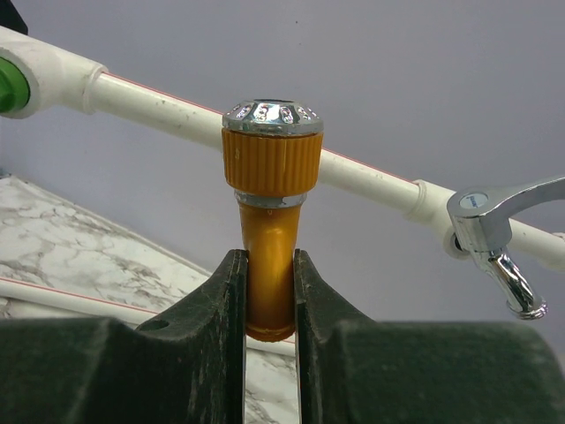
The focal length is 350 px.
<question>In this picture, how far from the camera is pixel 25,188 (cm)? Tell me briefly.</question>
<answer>Pixel 25,188 is at a depth of 74.0 centimeters.</answer>
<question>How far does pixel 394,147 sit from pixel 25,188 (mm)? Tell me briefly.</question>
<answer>The vector from pixel 25,188 to pixel 394,147 has a length of 763 millimeters.</answer>
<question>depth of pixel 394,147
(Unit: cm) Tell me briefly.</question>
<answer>The camera is separated from pixel 394,147 by 54.7 centimeters.</answer>
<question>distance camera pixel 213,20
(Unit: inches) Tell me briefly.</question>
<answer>The depth of pixel 213,20 is 21.9 inches.</answer>
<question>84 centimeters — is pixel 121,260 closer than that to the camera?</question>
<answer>yes</answer>
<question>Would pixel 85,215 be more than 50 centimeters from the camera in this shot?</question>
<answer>yes</answer>
